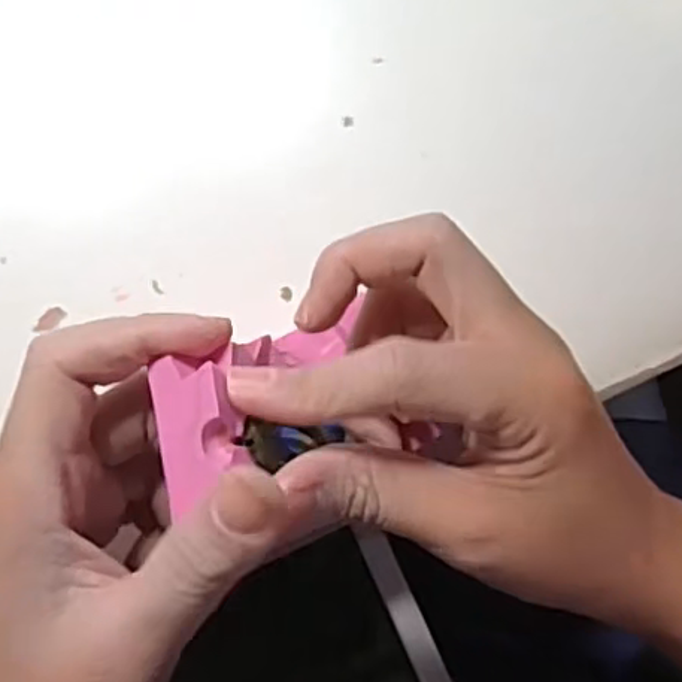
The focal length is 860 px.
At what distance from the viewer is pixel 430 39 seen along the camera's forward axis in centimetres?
33.0

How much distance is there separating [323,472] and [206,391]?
0.037 m

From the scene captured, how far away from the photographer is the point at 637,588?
0.800 feet

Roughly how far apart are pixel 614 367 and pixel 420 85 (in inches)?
5.15

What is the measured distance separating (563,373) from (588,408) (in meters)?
0.011

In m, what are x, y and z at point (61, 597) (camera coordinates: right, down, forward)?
(-0.068, 0.062, 0.216)

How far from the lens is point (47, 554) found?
21.5 centimetres

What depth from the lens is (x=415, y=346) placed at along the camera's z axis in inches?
8.65

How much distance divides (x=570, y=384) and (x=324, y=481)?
69 millimetres

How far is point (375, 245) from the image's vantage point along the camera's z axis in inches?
9.27

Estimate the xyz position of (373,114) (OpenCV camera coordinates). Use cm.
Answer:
(1.3, -9.0, 33.1)

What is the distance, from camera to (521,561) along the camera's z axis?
23.4cm

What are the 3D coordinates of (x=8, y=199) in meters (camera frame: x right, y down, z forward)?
(-0.123, -0.053, 0.316)

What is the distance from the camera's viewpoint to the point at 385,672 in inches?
14.74

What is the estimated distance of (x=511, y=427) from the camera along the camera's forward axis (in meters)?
0.223

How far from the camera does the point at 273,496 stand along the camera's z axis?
0.197 m

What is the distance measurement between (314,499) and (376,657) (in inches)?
6.85
